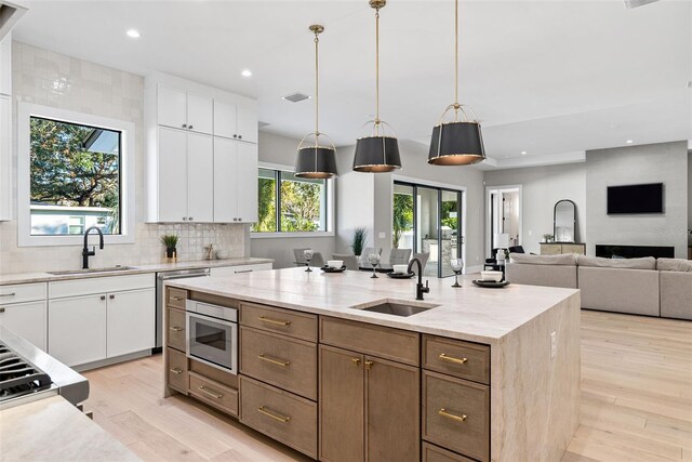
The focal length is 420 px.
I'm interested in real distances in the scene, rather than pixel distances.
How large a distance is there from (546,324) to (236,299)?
178cm

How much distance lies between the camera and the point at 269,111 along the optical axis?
5.85 meters

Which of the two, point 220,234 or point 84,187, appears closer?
point 84,187

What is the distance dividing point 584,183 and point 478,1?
845 centimetres

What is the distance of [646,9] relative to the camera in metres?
3.22

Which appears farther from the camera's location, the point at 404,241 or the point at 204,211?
the point at 404,241

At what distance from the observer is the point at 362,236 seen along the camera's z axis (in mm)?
7586

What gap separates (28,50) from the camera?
379 cm

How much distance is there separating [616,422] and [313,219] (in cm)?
569

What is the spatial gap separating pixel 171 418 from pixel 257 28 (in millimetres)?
3056

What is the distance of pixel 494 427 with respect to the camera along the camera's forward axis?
1.56 meters

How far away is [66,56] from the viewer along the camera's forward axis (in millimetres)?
4016

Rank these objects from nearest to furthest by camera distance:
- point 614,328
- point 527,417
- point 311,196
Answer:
1. point 527,417
2. point 614,328
3. point 311,196

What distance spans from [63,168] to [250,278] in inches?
94.0

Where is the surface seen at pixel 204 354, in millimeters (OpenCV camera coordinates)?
(-963, 841, 2850)

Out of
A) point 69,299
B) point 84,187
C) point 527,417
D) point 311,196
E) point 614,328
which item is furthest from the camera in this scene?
point 311,196

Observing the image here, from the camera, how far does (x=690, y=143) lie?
8.28 m

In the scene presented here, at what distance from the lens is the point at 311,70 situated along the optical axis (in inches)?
174

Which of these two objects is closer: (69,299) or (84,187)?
(69,299)

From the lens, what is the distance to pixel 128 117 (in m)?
4.48

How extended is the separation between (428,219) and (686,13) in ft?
20.9

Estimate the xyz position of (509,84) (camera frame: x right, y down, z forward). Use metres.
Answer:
(1.91, -1.70, 4.86)

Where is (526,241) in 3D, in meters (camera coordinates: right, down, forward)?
(4.72, 0.28, 10.95)
